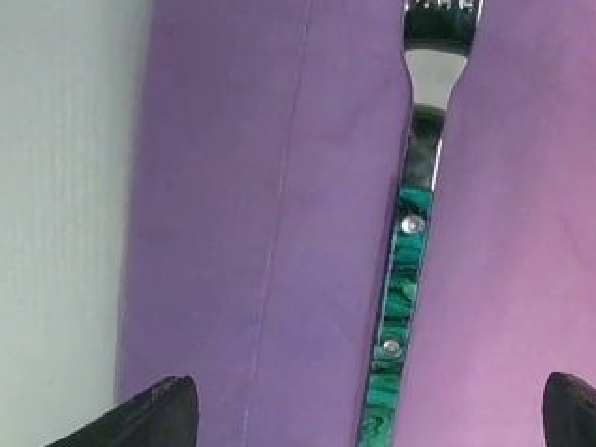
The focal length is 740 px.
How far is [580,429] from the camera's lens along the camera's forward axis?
115mm

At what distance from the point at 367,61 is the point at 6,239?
0.133m

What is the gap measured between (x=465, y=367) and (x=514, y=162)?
0.076 meters

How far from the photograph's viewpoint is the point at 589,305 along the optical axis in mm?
253

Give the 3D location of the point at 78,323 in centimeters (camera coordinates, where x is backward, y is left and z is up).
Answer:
(-26.2, 7.6, -3.6)

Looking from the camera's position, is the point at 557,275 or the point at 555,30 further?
the point at 557,275

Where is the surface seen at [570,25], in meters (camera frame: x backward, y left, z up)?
(-0.228, -0.085, 0.062)

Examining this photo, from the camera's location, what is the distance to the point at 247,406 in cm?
26.7

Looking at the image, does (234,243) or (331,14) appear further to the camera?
(234,243)

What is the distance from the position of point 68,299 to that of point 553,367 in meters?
0.175

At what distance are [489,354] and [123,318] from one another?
13.1 cm

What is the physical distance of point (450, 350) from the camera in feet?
0.852

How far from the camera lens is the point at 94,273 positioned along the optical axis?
0.256m

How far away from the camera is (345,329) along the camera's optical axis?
25.8cm

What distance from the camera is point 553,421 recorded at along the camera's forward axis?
0.132 m

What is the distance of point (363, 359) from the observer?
261 millimetres

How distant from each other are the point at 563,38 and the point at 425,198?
0.215ft

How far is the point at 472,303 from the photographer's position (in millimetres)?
254

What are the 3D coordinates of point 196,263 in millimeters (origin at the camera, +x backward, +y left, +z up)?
(-253, 34, -14)

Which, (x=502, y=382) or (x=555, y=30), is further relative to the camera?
(x=502, y=382)

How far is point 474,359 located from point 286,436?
7.6cm
